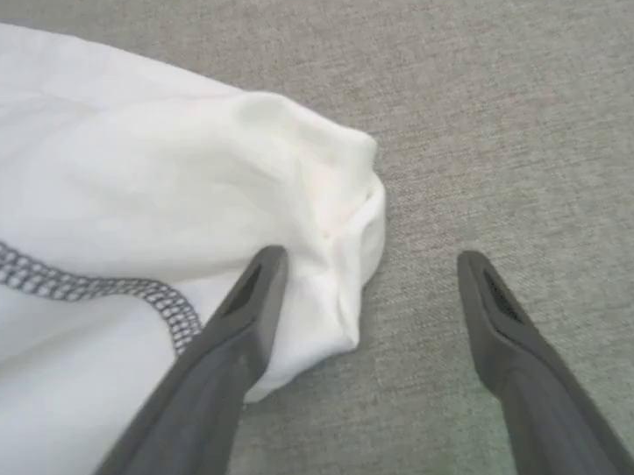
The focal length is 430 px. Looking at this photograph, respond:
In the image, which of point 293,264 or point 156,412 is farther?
point 293,264

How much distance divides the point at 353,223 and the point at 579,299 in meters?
0.058

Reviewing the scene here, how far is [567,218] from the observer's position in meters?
0.107

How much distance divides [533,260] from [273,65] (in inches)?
4.00

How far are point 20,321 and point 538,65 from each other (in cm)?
15.6

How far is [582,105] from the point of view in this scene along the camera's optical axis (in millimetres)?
117

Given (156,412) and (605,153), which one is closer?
(156,412)

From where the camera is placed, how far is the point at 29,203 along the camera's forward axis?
10.3 centimetres

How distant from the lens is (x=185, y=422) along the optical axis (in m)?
0.068

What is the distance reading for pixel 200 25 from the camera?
0.160 meters

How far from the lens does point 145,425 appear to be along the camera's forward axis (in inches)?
2.63

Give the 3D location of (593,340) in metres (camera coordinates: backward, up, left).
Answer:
(-0.097, -0.024, -0.065)

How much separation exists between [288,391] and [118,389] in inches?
1.64

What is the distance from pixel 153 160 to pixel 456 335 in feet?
0.274

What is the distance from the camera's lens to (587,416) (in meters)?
0.061

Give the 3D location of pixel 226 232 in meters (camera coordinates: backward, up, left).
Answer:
(-0.113, 0.001, 0.022)

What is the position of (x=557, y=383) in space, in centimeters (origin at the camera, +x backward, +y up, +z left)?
(-6.7, -2.4, -3.9)

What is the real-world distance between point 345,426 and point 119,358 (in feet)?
0.192

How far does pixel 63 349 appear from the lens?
0.374ft

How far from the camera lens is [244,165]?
0.107 metres

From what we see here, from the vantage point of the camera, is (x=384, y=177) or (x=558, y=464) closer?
(x=558, y=464)

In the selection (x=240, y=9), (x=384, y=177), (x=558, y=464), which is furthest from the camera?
(x=240, y=9)

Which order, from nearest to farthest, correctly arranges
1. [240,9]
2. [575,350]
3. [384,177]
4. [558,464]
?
1. [558,464]
2. [575,350]
3. [384,177]
4. [240,9]
